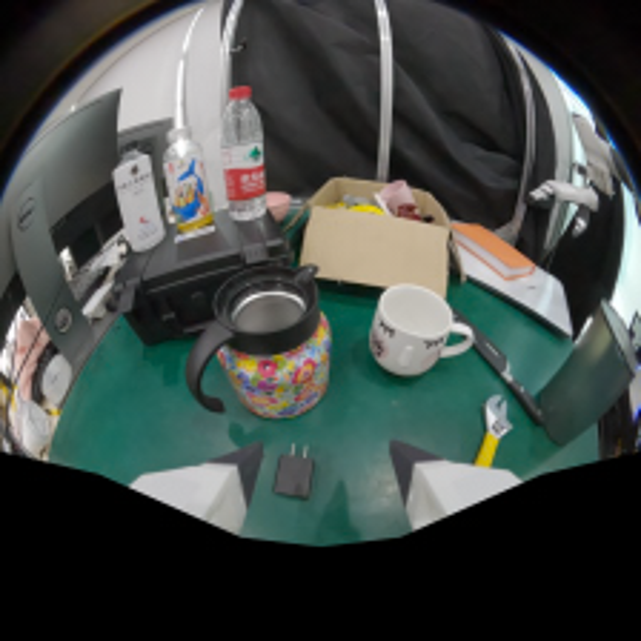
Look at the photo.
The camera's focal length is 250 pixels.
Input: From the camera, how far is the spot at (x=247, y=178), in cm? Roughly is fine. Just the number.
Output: 30
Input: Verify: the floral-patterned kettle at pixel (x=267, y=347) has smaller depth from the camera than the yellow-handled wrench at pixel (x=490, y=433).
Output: Yes.
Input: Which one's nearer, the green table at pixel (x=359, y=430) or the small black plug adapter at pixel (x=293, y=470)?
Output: small black plug adapter
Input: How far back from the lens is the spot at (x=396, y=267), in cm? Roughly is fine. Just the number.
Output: 36
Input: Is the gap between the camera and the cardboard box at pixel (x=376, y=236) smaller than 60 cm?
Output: Yes.
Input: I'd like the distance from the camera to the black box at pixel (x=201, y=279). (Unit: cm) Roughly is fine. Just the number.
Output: 28
